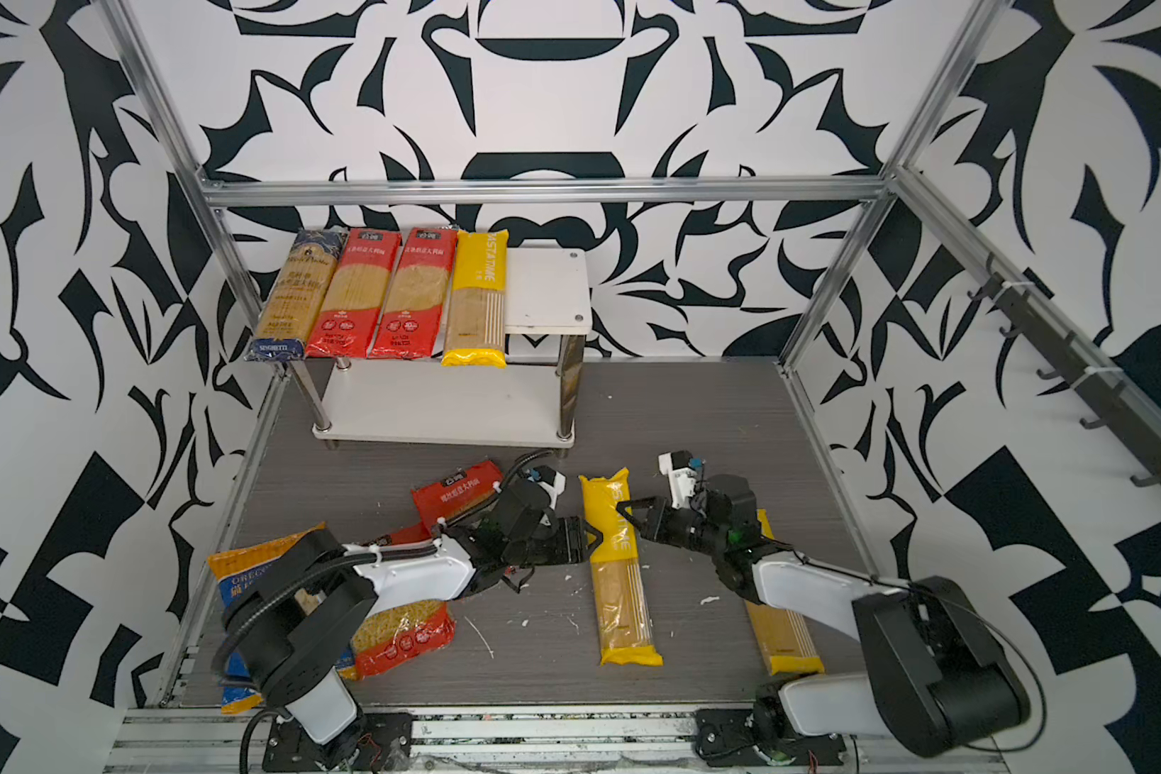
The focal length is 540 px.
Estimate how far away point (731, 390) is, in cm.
124.1
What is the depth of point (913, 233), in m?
0.897
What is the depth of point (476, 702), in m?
0.793
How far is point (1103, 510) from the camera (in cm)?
67.3
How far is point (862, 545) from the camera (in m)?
1.002
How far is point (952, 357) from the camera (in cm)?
83.7
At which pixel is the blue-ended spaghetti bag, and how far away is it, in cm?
(293, 301), 80.1 cm
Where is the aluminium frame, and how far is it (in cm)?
(224, 191), 94.6 cm
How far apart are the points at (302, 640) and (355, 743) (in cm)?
31.4
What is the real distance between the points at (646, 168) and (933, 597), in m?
0.776
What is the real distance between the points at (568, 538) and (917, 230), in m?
0.778
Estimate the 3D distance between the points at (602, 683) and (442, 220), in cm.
84.6
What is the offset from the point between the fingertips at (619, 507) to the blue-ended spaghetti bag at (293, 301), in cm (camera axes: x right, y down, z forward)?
-50.5, -32.3, -9.7
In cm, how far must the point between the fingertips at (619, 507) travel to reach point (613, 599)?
14.7
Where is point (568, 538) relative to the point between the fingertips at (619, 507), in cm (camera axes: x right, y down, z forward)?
-9.9, 2.1, -13.2
